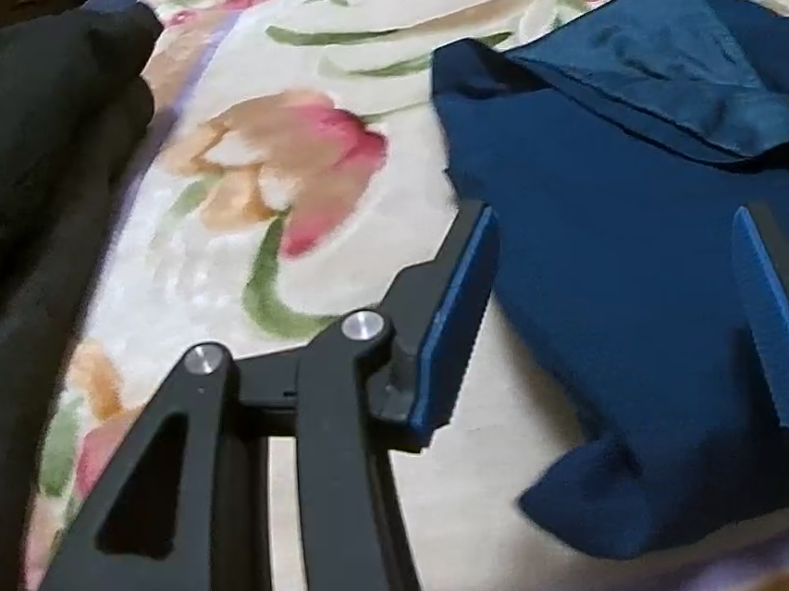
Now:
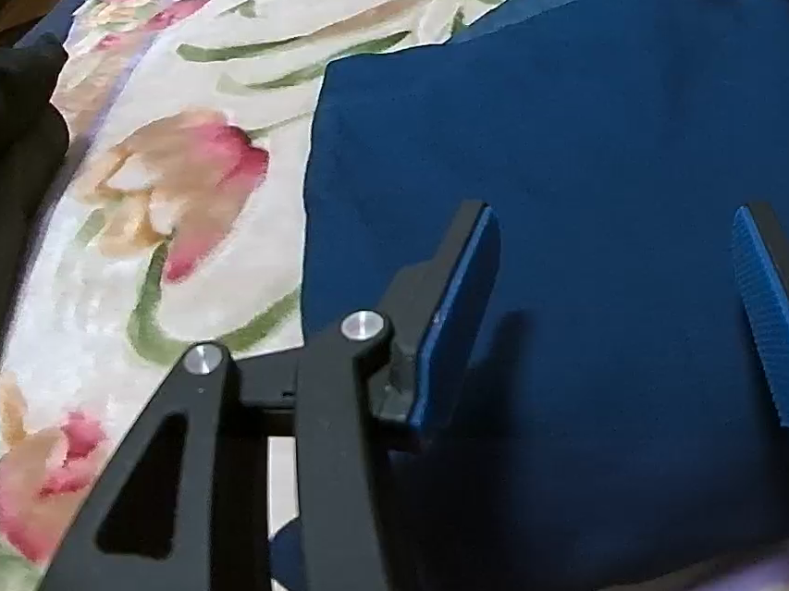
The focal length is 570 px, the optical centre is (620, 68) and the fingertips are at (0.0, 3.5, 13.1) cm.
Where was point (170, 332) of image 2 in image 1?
[294, 306]
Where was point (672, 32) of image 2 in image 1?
[750, 52]
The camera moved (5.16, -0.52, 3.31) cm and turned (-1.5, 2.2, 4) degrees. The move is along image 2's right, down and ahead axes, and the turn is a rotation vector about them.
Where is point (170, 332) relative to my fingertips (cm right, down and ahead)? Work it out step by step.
Same point in image 1: (294, 306)
Lens distortion: too large to triangulate
Estimated depth ≈ 16.6 cm
Right of the camera ≈ -19.2 cm
Down from the camera ≈ 11.3 cm
From the fingertips = (right, down, depth) - fingertips = (-19.2, 11.3, 16.6) - (0.0, 3.5, 13.1) = (-19.2, 7.8, 3.5) cm
If I closed now, would that point be between the fingertips? no
